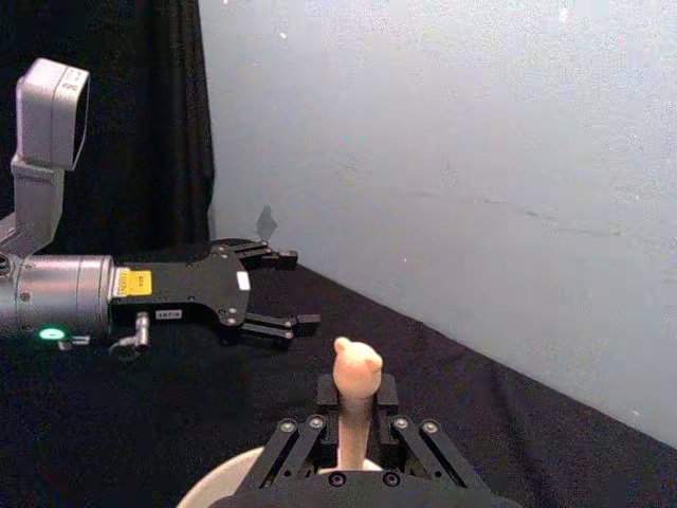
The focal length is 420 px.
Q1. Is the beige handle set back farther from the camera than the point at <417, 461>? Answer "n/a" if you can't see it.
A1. yep

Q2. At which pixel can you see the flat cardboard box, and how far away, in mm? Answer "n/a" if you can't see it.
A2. n/a

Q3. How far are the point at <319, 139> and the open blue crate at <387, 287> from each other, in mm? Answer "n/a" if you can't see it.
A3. n/a

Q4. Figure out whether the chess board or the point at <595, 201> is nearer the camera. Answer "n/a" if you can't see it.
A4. n/a

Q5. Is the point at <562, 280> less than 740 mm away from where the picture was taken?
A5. yep

